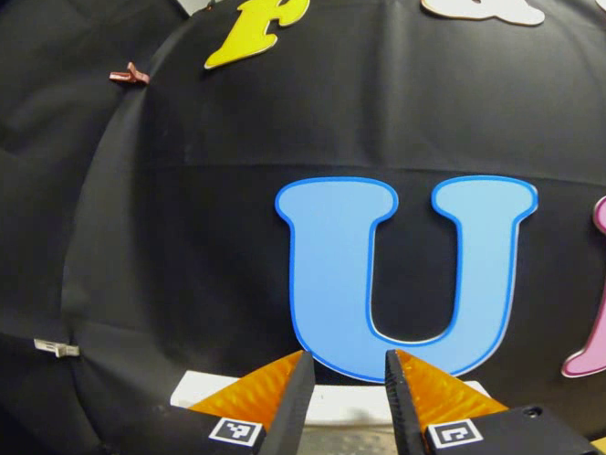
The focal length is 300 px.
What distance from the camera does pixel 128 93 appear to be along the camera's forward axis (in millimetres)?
597

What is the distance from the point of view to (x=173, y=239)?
49.4 centimetres

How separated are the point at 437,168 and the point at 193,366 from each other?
0.54m

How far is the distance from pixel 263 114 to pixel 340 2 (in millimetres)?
335

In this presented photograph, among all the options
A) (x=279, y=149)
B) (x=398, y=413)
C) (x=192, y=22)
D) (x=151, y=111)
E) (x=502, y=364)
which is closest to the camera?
(x=398, y=413)

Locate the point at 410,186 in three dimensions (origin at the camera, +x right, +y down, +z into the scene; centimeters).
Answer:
(12.7, -5.5, 32.7)

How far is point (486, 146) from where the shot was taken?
11.42 inches

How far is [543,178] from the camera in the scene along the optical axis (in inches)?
10.10

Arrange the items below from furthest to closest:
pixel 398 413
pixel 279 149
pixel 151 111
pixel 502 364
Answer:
pixel 151 111 → pixel 279 149 → pixel 502 364 → pixel 398 413

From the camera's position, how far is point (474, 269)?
285 mm

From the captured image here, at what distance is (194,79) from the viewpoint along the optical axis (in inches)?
21.93

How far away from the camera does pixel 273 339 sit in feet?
1.27

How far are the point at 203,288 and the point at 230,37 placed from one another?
2.035 feet

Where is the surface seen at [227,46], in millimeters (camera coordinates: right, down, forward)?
(-196, -463, 538)

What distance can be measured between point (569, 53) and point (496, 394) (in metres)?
0.59

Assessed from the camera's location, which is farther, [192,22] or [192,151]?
[192,22]

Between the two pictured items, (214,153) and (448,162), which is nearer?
(448,162)

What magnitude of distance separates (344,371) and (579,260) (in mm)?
339

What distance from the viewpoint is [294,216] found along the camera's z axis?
38.3 centimetres

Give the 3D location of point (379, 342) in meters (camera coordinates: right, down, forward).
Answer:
(0.087, 0.159, 0.321)

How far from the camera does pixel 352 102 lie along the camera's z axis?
373mm

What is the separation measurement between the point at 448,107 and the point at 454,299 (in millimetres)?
277
